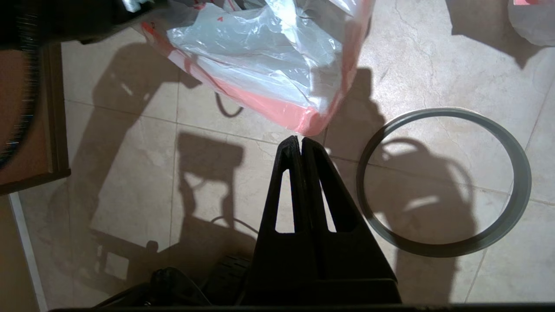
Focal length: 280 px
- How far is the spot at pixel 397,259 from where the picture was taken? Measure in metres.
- 0.510 metres or so.
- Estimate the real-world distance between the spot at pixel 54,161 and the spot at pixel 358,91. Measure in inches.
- I get 27.9 inches.
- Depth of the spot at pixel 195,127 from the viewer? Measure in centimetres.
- Roughly 56.9 centimetres.
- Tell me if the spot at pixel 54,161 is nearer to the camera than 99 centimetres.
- Yes.
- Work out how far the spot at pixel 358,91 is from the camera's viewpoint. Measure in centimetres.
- About 46.6 centimetres from the camera.
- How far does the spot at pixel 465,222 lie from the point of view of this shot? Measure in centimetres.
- Around 46.5 centimetres.
